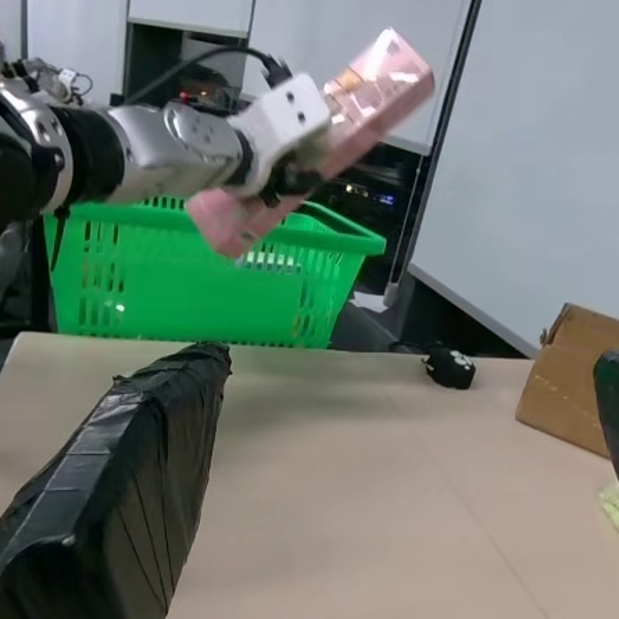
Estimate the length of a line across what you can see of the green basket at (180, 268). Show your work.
Physical size ≈ 32.7 cm
Endpoints: (58, 262), (354, 277)
Size in pixels = √((354 - 58)² + (277 - 262)²) = 296 px
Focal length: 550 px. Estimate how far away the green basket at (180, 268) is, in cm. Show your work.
Distance = focal length × physical size / size in pixels = 550 × 32.7 / 296 = 60.8 cm
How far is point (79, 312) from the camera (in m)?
0.59
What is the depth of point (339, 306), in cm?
68.0
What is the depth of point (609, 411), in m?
0.10
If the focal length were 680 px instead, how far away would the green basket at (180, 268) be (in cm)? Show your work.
Distance = focal length × physical size / size in pixels = 680 × 32.7 / 296 = 75.1 cm
